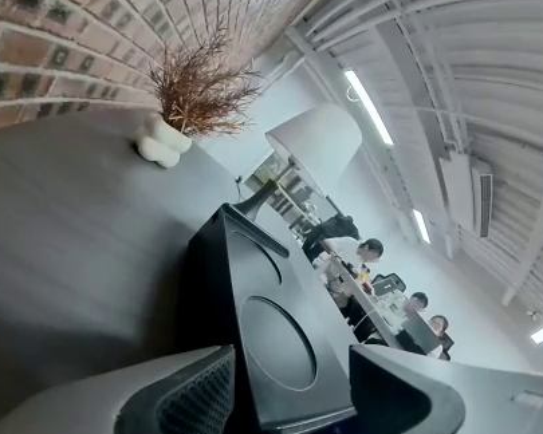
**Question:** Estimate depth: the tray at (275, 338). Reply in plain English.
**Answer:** The camera sees the tray at (275, 338) at a depth of 14.2 cm.

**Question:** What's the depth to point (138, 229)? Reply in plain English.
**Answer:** The distance between the lens and point (138, 229) is 22.0 cm.

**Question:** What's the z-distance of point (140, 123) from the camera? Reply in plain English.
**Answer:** The depth of point (140, 123) is 47.8 cm.

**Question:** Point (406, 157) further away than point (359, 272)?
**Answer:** Yes

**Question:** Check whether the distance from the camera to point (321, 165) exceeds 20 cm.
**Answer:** Yes

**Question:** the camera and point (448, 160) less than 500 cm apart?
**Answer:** Yes

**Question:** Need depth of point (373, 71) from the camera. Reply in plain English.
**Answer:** Point (373, 71) is at a depth of 218.8 cm.

